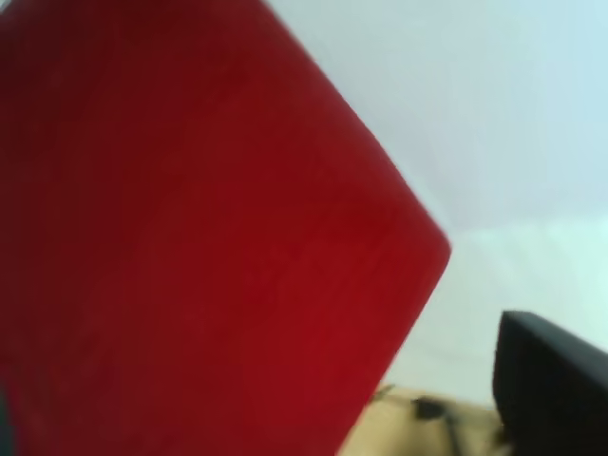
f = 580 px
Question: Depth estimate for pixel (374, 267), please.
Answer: ~593mm

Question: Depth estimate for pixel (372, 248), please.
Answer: ~591mm

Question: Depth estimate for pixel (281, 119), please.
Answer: ~527mm

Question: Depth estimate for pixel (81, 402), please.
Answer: ~416mm

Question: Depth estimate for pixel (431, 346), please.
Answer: ~647mm

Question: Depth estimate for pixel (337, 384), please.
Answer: ~561mm

